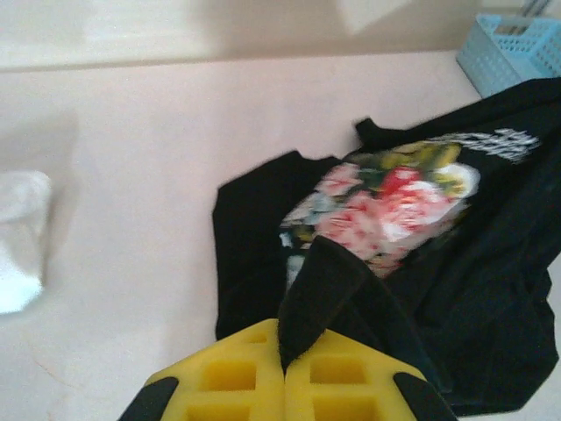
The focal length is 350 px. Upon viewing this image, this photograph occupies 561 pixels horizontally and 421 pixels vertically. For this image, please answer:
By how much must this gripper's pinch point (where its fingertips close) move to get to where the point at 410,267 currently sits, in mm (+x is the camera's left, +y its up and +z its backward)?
(-125, -21, -241)

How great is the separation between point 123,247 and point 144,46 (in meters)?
0.33

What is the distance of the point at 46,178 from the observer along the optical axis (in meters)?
0.38

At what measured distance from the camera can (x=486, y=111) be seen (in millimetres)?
344

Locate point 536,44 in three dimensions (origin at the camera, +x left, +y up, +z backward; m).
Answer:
(-0.540, 0.351, -0.723)

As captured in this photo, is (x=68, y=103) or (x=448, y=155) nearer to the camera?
(x=448, y=155)

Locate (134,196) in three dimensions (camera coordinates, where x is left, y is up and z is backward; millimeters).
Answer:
(183, 17, -429)

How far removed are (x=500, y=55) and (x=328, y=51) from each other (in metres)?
0.30

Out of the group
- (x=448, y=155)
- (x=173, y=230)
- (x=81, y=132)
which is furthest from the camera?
(x=81, y=132)

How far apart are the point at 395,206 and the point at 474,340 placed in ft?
0.65

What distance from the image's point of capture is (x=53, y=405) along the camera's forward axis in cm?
30.8

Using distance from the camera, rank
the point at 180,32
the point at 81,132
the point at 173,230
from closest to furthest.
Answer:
the point at 173,230 → the point at 81,132 → the point at 180,32

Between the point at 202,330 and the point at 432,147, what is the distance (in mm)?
300

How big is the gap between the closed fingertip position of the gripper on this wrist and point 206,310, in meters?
0.30

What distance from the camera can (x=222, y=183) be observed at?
0.46 m

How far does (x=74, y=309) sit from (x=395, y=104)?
0.56 meters

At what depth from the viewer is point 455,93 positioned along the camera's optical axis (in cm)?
65.1

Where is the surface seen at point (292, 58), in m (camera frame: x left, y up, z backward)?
(-0.021, 0.275, -0.623)

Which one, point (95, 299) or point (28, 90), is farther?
point (28, 90)

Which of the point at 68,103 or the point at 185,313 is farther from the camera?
the point at 68,103

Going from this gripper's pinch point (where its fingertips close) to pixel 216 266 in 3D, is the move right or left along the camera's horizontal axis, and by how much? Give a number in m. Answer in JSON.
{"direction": "left", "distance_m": 0.074}

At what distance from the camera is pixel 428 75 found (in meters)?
0.67

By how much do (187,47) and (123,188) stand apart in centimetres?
27.2

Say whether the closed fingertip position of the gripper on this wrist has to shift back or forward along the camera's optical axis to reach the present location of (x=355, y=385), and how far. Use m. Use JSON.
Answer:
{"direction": "back", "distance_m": 0.033}

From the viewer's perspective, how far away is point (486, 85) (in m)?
0.64

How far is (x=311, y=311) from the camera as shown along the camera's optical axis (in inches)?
2.81

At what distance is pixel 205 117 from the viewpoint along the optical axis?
51.5 cm
